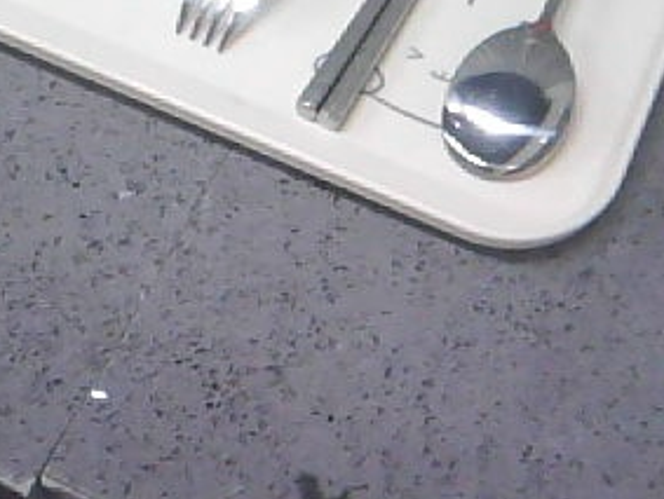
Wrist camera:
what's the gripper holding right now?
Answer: nothing that i can see
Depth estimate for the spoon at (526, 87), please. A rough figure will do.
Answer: 34 centimetres
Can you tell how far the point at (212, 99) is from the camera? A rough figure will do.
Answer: 35 centimetres
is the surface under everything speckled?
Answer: yes, it's grey with lots of small dark flecks.
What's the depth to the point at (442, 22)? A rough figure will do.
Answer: 36 centimetres
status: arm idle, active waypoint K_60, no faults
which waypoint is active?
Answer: K_60
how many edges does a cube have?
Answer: twelve edges
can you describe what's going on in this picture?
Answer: a cream-coloured tray with rounded corners sits on a speckled grey surface. on it are a fork, a spoon and a pair of metal stick-like utensils that look like chopsticks, all only partly in view or near the top edge. the lower part of the picture is mostly bare surface.
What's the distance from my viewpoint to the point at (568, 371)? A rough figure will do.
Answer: 31 centimetres
